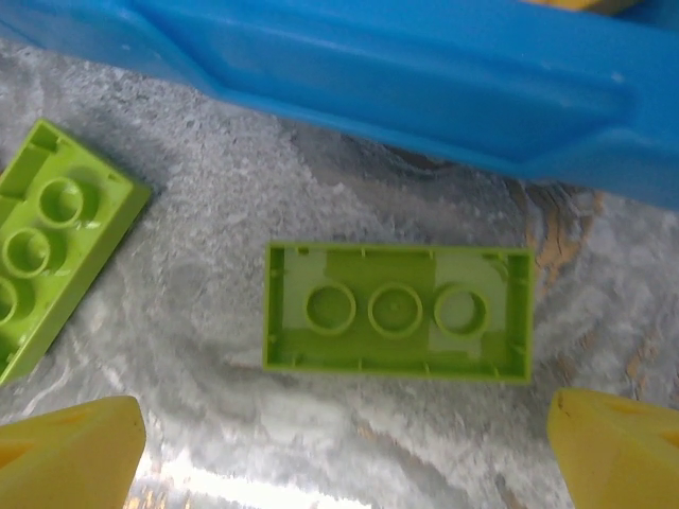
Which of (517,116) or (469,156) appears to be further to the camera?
(469,156)

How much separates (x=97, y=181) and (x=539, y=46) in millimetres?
108

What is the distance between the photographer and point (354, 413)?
0.11m

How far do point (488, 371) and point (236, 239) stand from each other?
7.4cm

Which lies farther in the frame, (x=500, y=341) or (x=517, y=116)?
(x=500, y=341)

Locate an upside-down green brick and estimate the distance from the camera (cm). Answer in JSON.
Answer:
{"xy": [396, 311], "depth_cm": 10.2}

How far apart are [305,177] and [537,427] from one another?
0.09 m

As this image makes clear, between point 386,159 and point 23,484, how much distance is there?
9.9 centimetres

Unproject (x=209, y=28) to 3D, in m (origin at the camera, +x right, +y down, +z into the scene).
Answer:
(-0.020, -0.035, 0.063)

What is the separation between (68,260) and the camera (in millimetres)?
112

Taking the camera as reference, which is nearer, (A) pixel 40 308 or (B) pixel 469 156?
(B) pixel 469 156

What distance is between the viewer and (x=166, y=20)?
0.06 metres

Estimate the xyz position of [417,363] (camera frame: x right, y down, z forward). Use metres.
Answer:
(0.019, 0.027, 0.102)

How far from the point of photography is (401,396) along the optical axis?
112 mm

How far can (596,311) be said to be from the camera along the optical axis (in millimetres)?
108

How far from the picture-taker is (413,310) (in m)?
0.10

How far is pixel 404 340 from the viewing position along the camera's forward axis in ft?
0.34

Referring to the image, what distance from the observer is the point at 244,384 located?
116 mm
